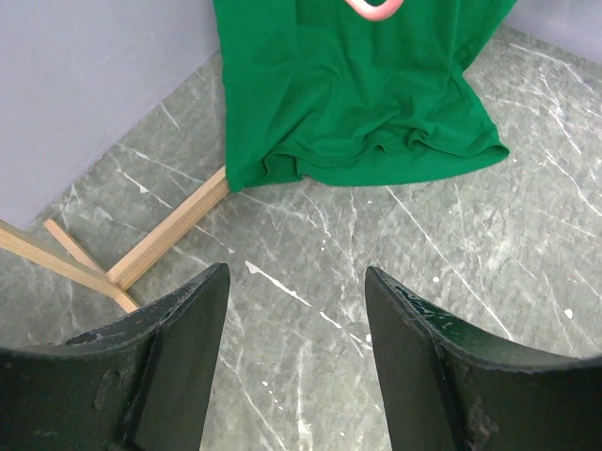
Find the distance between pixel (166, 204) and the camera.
501 mm.

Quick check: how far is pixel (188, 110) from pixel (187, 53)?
92 mm.

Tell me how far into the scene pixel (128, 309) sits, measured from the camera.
421 mm.

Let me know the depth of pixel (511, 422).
50 mm.

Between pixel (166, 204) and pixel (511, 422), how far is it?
500 mm.

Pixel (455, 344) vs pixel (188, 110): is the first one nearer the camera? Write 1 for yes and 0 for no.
1

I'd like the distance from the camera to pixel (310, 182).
512 mm.

